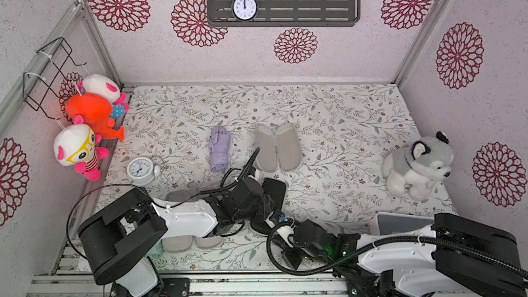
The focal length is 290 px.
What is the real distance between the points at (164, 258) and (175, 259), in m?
0.029
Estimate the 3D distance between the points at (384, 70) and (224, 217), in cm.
96.1
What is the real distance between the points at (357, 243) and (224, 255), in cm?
37.6
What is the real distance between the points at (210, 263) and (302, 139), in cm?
51.1
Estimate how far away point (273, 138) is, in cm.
106.5
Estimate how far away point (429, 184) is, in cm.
86.1
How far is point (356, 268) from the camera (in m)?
0.607
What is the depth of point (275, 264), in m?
0.651
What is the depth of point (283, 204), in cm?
88.9
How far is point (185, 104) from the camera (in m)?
1.179
